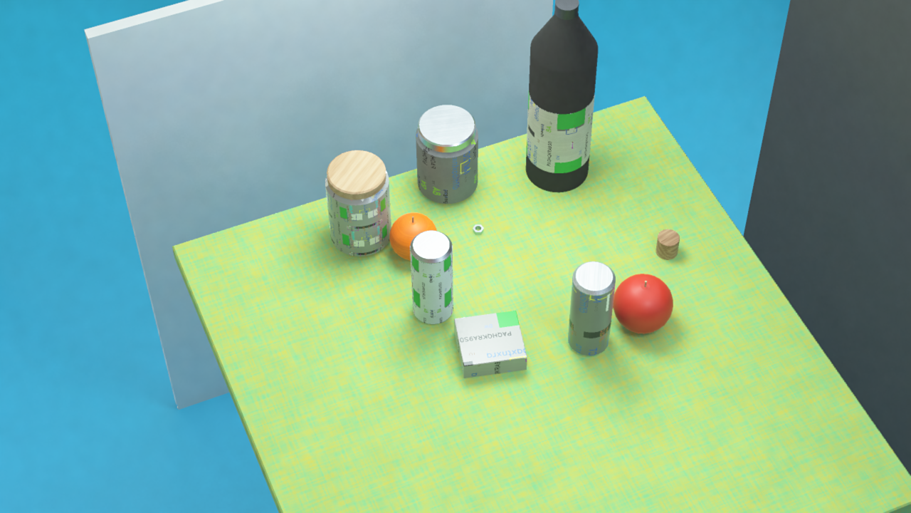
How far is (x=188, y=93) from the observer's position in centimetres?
250.2

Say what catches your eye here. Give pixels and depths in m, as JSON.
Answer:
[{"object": "cylinder", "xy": [667, 244], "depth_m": 2.190}]

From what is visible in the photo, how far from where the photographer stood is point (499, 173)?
231.3 centimetres

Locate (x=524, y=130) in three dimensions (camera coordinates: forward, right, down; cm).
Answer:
(288.4, 12.1, -22.1)

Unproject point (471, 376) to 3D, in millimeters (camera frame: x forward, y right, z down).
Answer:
(2091, 20, 152)

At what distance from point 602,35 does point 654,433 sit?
71.36 inches

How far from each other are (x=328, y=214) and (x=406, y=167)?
64.8 centimetres

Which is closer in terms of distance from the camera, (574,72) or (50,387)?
(574,72)

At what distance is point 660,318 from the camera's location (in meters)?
2.092

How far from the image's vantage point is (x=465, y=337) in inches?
82.62

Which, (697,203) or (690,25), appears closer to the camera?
(697,203)

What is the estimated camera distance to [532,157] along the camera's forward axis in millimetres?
2264

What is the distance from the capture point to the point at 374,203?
2.139 metres

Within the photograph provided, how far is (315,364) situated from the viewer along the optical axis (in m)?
2.108

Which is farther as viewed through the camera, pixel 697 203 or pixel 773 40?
pixel 773 40

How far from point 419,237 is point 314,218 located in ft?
0.817

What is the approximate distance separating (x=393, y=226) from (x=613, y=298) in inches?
12.81

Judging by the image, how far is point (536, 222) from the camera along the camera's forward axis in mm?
2255
